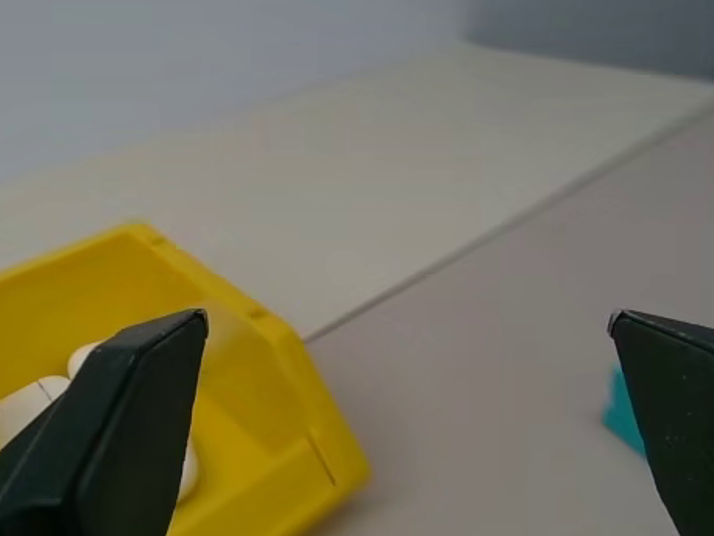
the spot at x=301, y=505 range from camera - 203 millimetres
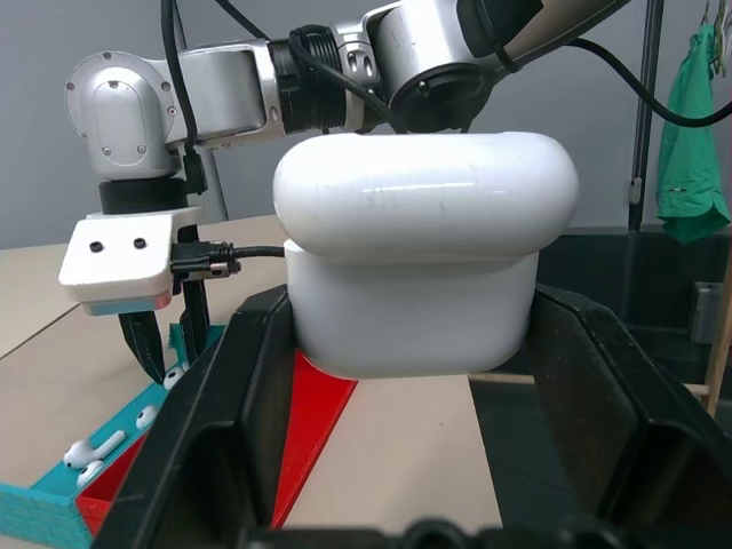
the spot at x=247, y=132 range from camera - 286 millimetres
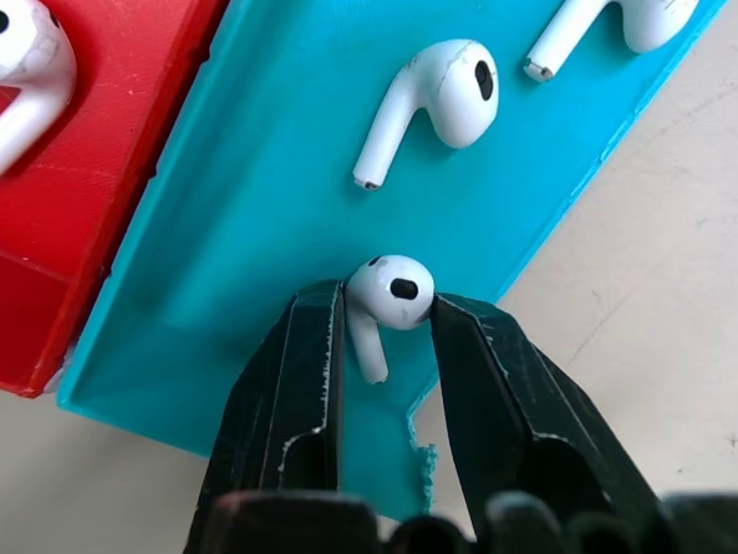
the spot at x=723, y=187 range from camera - 108 millimetres
